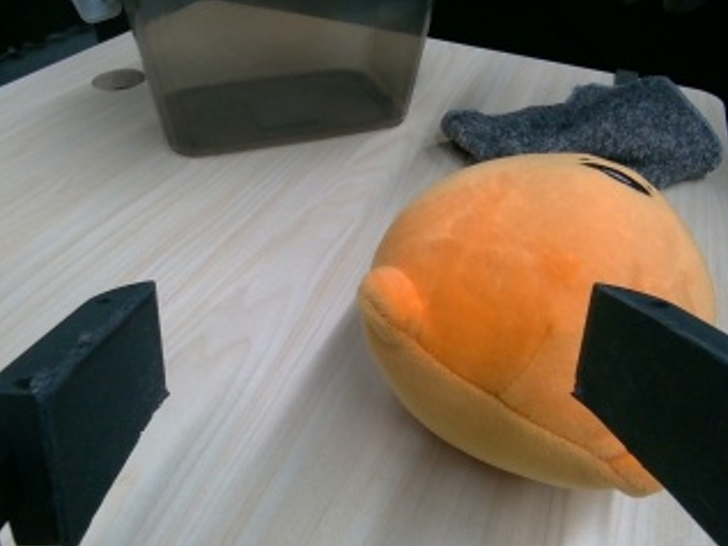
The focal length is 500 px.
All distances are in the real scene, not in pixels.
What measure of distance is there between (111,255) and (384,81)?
0.234 meters

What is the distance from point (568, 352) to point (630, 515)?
97mm

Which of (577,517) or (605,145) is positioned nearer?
(577,517)

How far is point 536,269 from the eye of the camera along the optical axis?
0.529 ft

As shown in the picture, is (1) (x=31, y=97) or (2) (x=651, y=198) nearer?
(2) (x=651, y=198)

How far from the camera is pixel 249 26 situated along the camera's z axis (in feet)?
1.027

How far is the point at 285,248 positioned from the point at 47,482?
0.244 metres

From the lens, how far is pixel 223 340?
0.814ft

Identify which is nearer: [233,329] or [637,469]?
[637,469]

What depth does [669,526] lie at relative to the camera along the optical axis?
0.661 ft

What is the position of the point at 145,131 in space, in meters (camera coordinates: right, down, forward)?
(-0.176, -0.114, 0.389)

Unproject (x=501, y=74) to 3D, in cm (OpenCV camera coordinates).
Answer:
(13.4, -19.5, 50.0)

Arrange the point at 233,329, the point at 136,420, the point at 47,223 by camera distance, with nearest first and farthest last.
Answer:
the point at 136,420, the point at 233,329, the point at 47,223

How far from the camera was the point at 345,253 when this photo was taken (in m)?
0.301

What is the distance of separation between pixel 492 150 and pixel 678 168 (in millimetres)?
134

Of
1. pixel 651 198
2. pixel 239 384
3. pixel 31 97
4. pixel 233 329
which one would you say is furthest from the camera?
pixel 31 97

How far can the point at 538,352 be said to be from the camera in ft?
0.508

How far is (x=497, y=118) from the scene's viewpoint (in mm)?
388

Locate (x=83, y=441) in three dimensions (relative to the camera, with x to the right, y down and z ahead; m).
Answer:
(-0.040, 0.024, 0.068)

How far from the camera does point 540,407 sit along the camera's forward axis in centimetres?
15.5

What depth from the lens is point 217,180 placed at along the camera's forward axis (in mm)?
347

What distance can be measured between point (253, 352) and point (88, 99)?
1.065ft

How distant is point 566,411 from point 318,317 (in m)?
0.140
